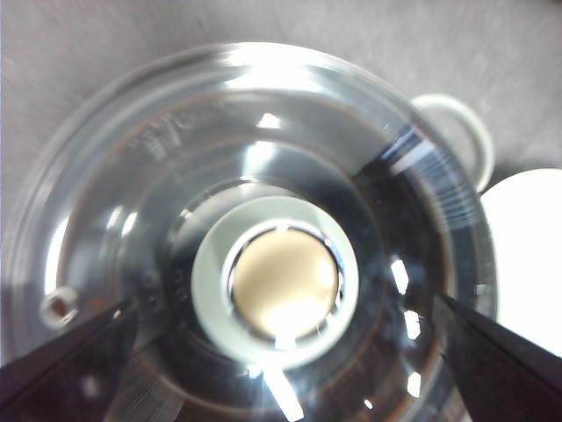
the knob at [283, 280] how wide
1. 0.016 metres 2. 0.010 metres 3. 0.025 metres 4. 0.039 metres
4.
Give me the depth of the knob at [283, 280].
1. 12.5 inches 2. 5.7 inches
2.
